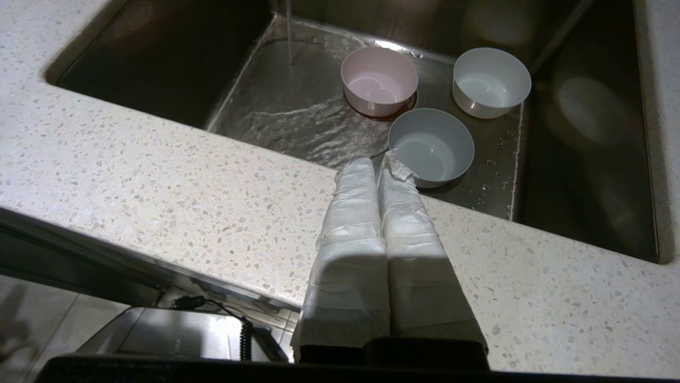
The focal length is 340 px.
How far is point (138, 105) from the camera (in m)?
0.383
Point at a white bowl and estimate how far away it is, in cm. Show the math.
Position in the image: (492, 77)
Opposite edges: (453, 80), (530, 86)
Size in the image = sqrt((530 - 453)^2 + (86 - 80)^2) = 77 px
Actual size: about 11.2 cm
Depth = focal length * actual size / size in the image = 340 * 11.2 / 77 = 49.5 cm
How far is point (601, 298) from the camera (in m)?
0.213
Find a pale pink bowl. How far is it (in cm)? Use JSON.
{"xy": [379, 72], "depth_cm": 56.2}
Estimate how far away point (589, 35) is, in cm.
42.6
